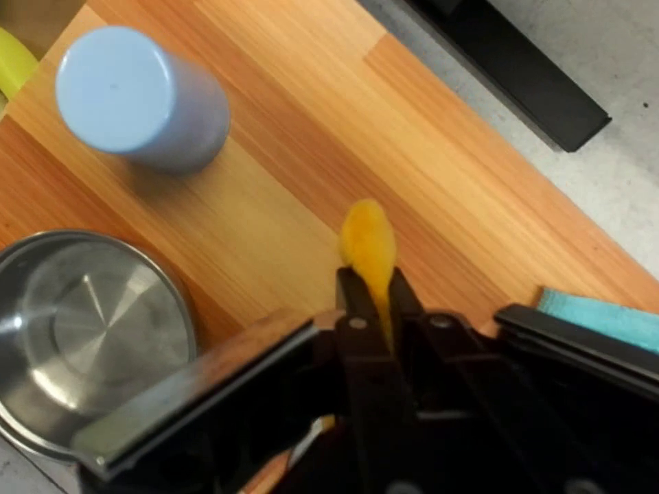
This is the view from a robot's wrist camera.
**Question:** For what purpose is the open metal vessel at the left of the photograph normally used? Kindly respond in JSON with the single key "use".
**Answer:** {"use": "holding or cooking food or liquids"}

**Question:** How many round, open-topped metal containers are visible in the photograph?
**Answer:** One.

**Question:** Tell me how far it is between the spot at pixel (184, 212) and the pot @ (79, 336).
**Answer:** Looks like 7.3 cm.

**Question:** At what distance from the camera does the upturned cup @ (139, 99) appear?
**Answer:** Looks like 15.6 cm.

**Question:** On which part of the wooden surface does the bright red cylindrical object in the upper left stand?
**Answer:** The cylindrical object there is light blue, not red.

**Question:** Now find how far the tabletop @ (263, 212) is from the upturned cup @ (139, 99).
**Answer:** Around 8.5 cm, point to point.

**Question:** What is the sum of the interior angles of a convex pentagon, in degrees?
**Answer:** 540 degrees.

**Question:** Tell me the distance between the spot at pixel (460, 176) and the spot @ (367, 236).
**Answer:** Somewhere around 7.4 cm.

